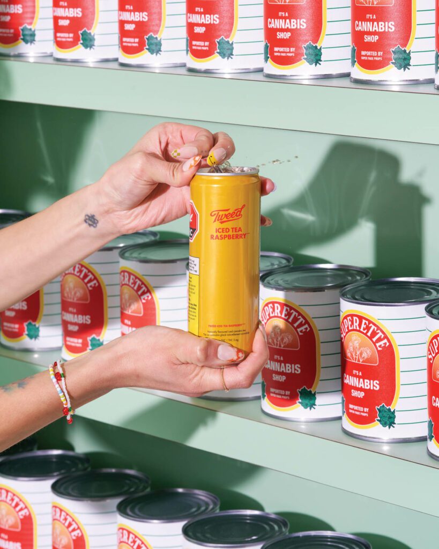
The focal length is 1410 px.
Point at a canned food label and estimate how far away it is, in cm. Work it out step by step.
Position in the image: (368, 371)
Edges: (363, 313), (374, 426)
Size in the image = √((374 - 363)² + (426 - 313)²) = 114 px
Actual size ≈ 9.7 cm
Distance = focal length · actual size / size in the image = 1410 · 9.7 / 114 = 120.0 cm
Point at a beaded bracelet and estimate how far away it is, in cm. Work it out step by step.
Position in the image: (62, 391)
Edges: (53, 362), (71, 422)
Size in the image = √((71 - 53)² + (422 - 362)²) = 63 px
Actual size ≈ 5.7 cm
Distance = focal length · actual size / size in the image = 1410 · 5.7 / 63 = 127.6 cm
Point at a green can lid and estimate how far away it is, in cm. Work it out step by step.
Position in the image: (314, 277)
Edges: (260, 281), (369, 273)
Size in the image = √((369 - 260)² + (281 - 273)²) = 109 px
Actual size ≈ 10.3 cm
Distance = focal length · actual size / size in the image = 1410 · 10.3 / 109 = 133.2 cm
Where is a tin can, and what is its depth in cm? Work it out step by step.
Position in the image: (224, 255)
Edges: (224, 173), (237, 357)
Size in the image = √((237 - 224)² + (357 - 173)²) = 184 px
Actual size ≈ 15.1 cm
Distance = focal length · actual size / size in the image = 1410 · 15.1 / 184 = 115.7 cm
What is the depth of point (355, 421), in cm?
122.5
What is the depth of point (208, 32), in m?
1.266
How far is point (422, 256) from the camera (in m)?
1.375
